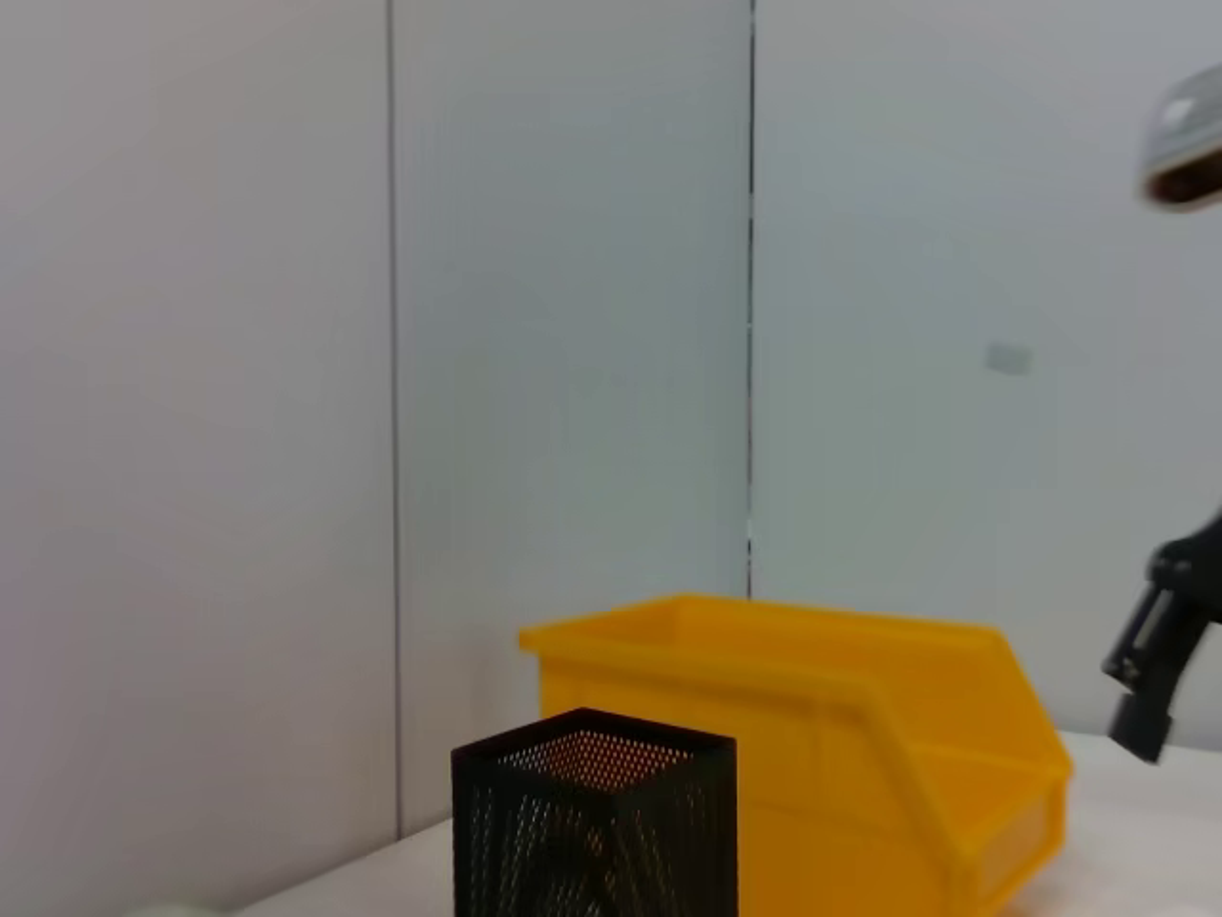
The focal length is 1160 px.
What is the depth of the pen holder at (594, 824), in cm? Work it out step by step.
True size ≈ 9.7 cm
Opposite edges: (453, 812), (736, 812)
Size in pixels = 736 − 453 = 283 px
Distance from the camera = focal length × true size ÷ size in pixels = 1160 × 9.7 ÷ 283 = 39.8 cm
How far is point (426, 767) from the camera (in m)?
0.643
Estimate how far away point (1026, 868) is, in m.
0.491
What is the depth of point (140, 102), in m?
0.495
